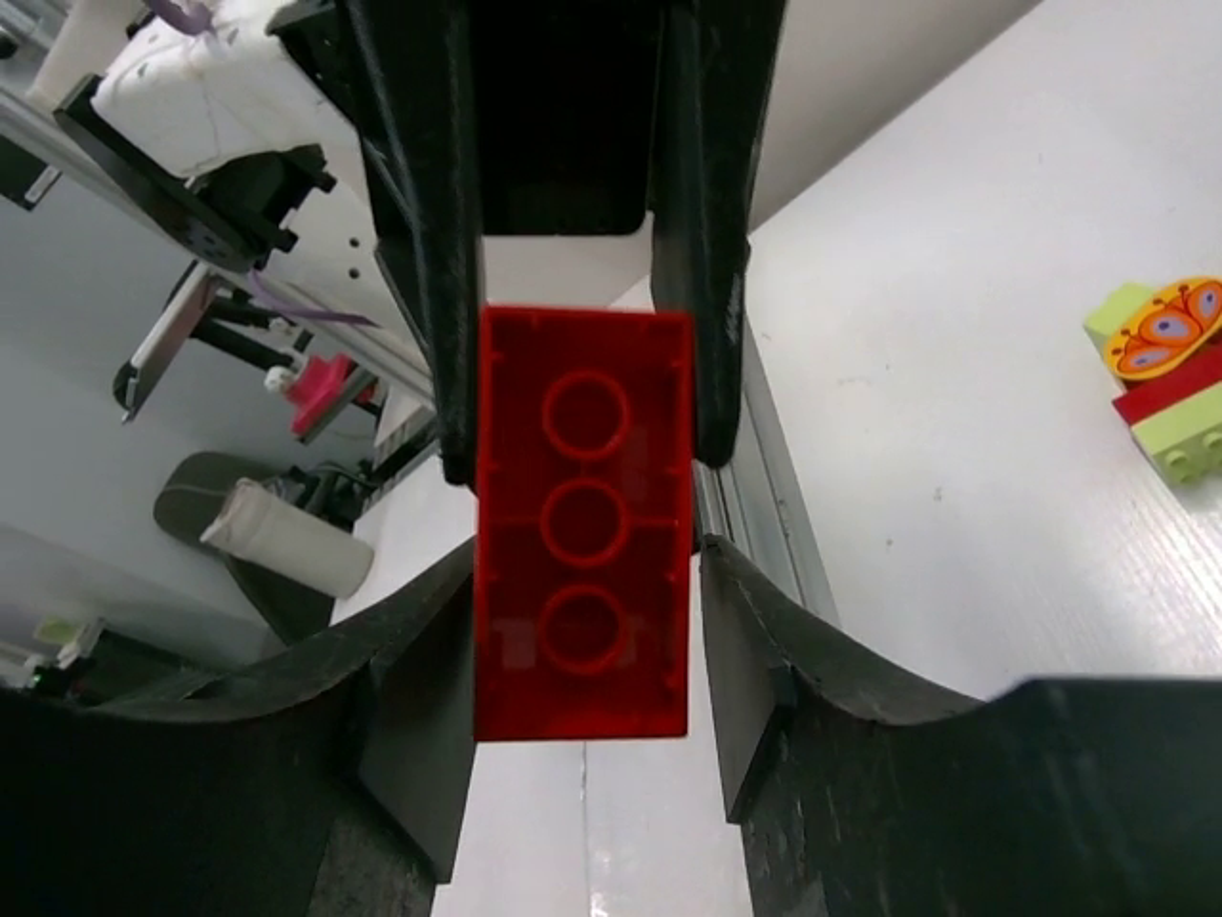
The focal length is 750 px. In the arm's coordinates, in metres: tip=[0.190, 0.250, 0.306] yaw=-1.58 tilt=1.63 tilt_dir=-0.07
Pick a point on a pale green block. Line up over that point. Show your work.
Pale green block: pixel (1131, 297)
Going straight down, the gripper lands at: (1081, 880)
Offset right in the picture ≈ 0.137 m
Offset up in the picture ≈ 0.241 m
Picture right, in the arm's axes = (cos(yaw), sin(yaw)) = (cos(-1.58), sin(-1.58)) = (-0.009, -1.000)
Picture up, in the arm's axes = (-sin(yaw), cos(yaw)) = (1.000, -0.009)
Move = offset right × picture right + offset up × picture up = 0.137 × (-0.009, -1.000) + 0.241 × (1.000, -0.009) = (0.240, -0.139) m
New position = tip + move = (0.190, 0.250) + (0.240, -0.139) = (0.430, 0.111) m
Distance to move = √(0.240² + (-0.139)²) = 0.277 m
Already lined up (within 0.02 m)? 0.277 ≥ 0.02, so no
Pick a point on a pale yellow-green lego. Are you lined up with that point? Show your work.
Pale yellow-green lego: pixel (1180, 438)
Going straight down, the gripper lands at: (1081, 880)
Offset right in the picture ≈ 0.118 m
Offset up in the picture ≈ 0.151 m
Picture right, in the arm's axes = (cos(yaw), sin(yaw)) = (cos(-1.58), sin(-1.58)) = (-0.009, -1.000)
Picture up, in the arm's axes = (-sin(yaw), cos(yaw)) = (1.000, -0.009)
Move = offset right × picture right + offset up × picture up = 0.118 × (-0.009, -1.000) + 0.151 × (1.000, -0.009) = (0.150, -0.119) m
New position = tip + move = (0.190, 0.250) + (0.150, -0.119) = (0.340, 0.131) m
Distance to move = √(0.150² + (-0.119)²) = 0.191 m
Lined up (within 0.02 m)? 0.191 ≥ 0.02, so no
